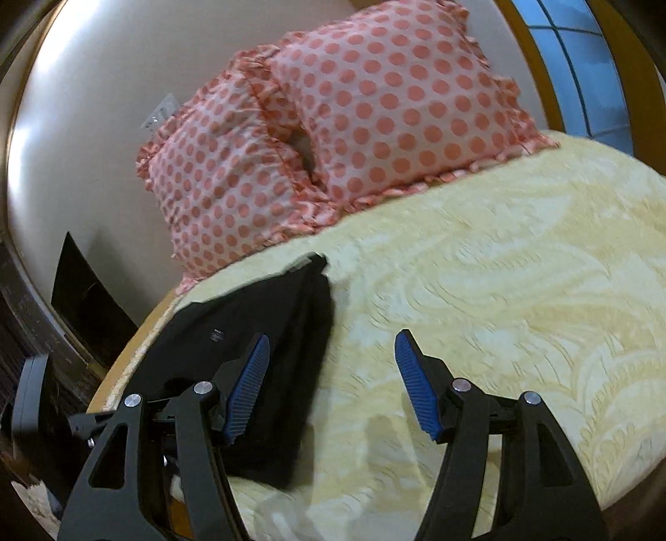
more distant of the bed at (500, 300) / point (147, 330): Point (147, 330)
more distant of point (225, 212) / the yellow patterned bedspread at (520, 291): Point (225, 212)
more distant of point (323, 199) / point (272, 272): Point (323, 199)
